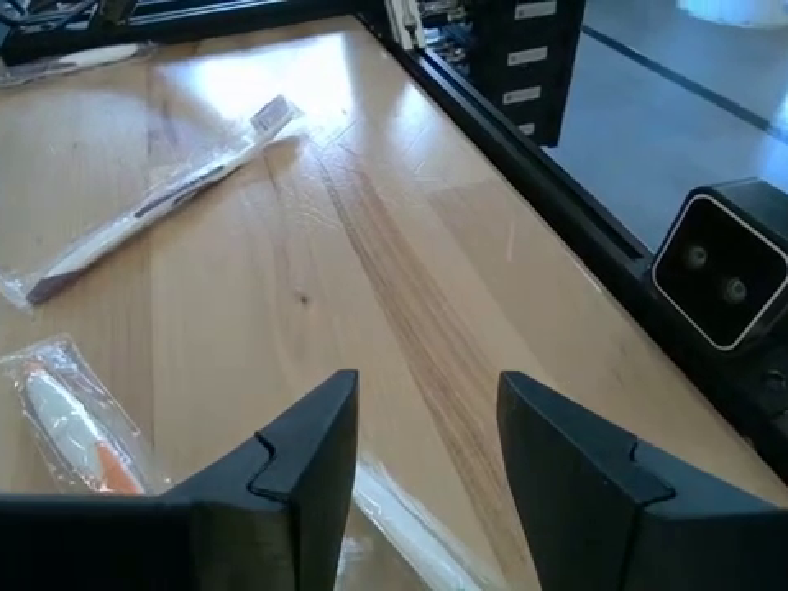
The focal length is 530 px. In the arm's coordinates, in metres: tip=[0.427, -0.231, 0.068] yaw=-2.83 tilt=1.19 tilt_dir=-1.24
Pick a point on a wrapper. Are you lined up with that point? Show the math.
Wrapper: at (94, 445)
Going straight down, the gripper lands at: (421, 531)
Error right in the image ≈ -0.107 m
Error up in the image ≈ 0.028 m
Image right, in the arm's axes = (cos(yaw), sin(yaw)) = (cos(-2.83), sin(-2.83)) = (-0.952, -0.307)
Image up, in the arm's axes = (-sin(yaw), cos(yaw)) = (0.307, -0.952)
Move = error right × image right + error up × image up = -0.107 × (-0.952, -0.307) + 0.028 × (0.307, -0.952) = (0.110, 0.006) m
Target = tip + move = (0.427, -0.231) + (0.110, 0.006) = (0.537, -0.225) m
Length of the move = √(0.110² + 0.006²) = 0.110 m
Lined up (within 0.02 m)? 0.110 ≥ 0.02, so no
